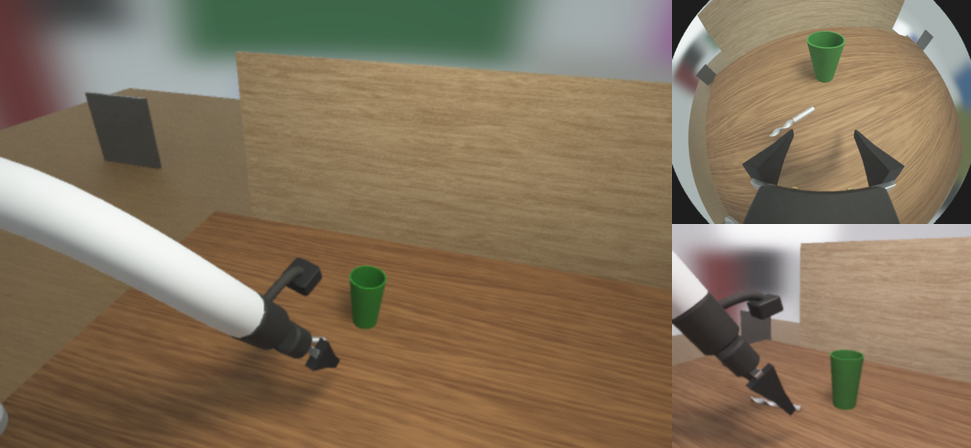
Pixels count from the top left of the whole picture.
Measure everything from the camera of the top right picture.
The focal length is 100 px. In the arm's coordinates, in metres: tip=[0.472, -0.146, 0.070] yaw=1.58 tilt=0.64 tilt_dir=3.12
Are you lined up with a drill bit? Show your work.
Drill bit: at (794, 120)
Going straight down, the gripper lands at: (823, 136)
Error right in the image ≈ -0.057 m
Error up in the image ≈ 0.028 m
Image right, in the arm's axes = (cos(yaw), sin(yaw)) = (cos(1.58), sin(1.58)) = (-0.009, 1.000)
Image up, in the arm's axes = (-sin(yaw), cos(yaw)) = (-1.000, -0.009)
Move = error right × image right + error up × image up = -0.057 × (-0.009, 1.000) + 0.028 × (-1.000, -0.009) = (-0.027, -0.057) m
Goal = tip + move = (0.472, -0.146) + (-0.027, -0.057) = (0.445, -0.203) m
Length of the move = √((-0.027)² + (-0.057)²) = 0.063 m
Lined up (within 0.02 m)? 0.063 ≥ 0.02, so no
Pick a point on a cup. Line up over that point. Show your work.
Cup: at (825, 55)
Going straight down, the gripper lands at: (823, 136)
Error right in the image ≈ 0.000 m
Error up in the image ≈ 0.116 m
Image right, in the arm's axes = (cos(yaw), sin(yaw)) = (cos(1.58), sin(1.58)) = (-0.009, 1.000)
Image up, in the arm's axes = (-sin(yaw), cos(yaw)) = (-1.000, -0.009)
Move = error right × image right + error up × image up = 0.000 × (-0.009, 1.000) + 0.116 × (-1.000, -0.009) = (-0.116, -0.001) m
Goal = tip + move = (0.472, -0.146) + (-0.116, -0.001) = (0.356, -0.147) m
Length of the move = √((-0.116)² + (-0.001)²) = 0.116 m
Lined up before moving (within 0.02 m)? 0.116 ≥ 0.02, so no
